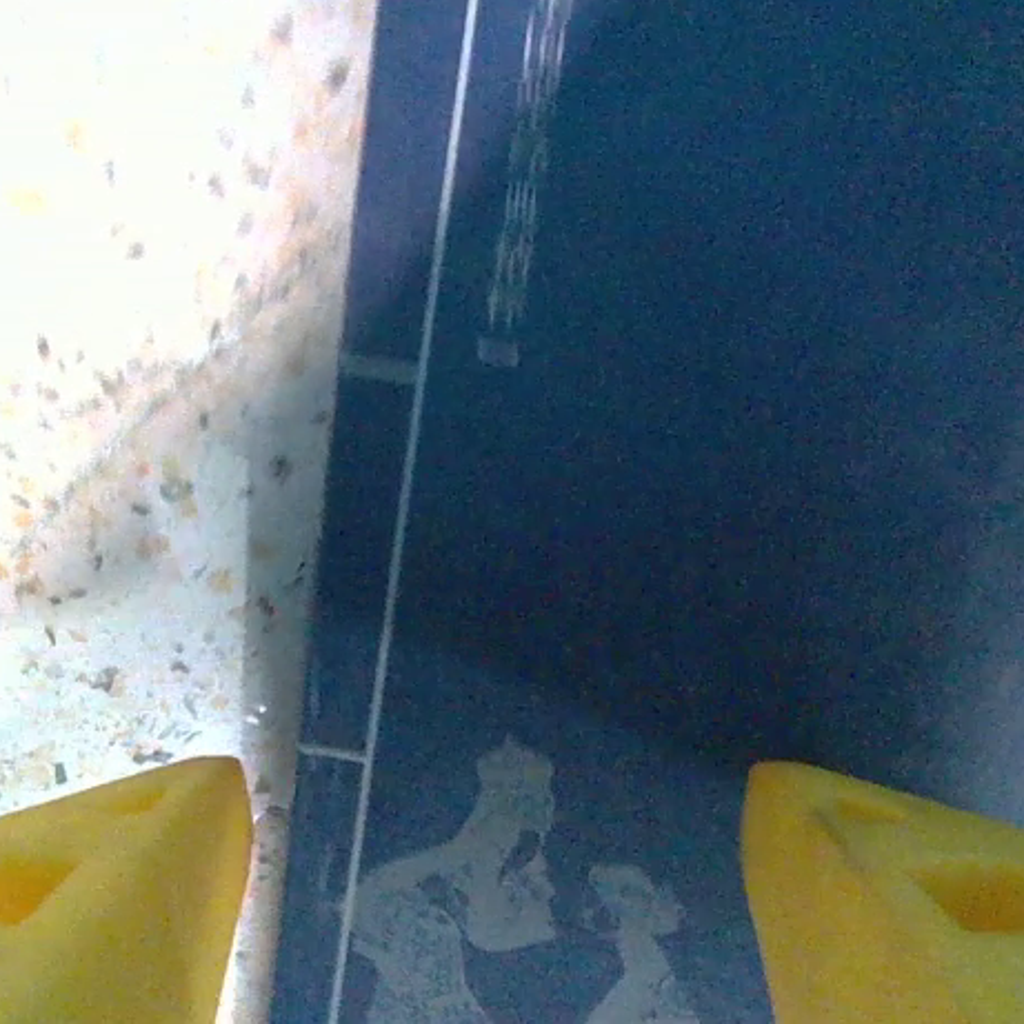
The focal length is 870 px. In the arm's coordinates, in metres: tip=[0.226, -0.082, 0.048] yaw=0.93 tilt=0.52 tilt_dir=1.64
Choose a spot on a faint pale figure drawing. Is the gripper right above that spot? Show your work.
Faint pale figure drawing: pixel (478, 889)
Going straight down, the gripper lands at: (425, 727)
Gap right in the picture ≈ 0.007 m
Gap up in the picture ≈ -0.025 m
Picture right, in the arm's axes = (cos(yaw), sin(yaw)) = (cos(0.93), sin(0.93)) = (0.598, 0.802)
Picture up, in the arm's axes = (-sin(yaw), cos(yaw)) = (-0.802, 0.598)
Move = gap right * picture right + gap up * picture up = 0.007 * (0.598, 0.802) + (-0.025) * (-0.802, 0.598) = (0.024, -0.009) m
New position = tip + move = (0.226, -0.082) + (0.024, -0.009) = (0.250, -0.091) m
Distance to move = sqrt(0.024^2 + (-0.009)^2) = 0.026 m
Lined up (within 0.02 m)? 0.026 >= 0.02, so no
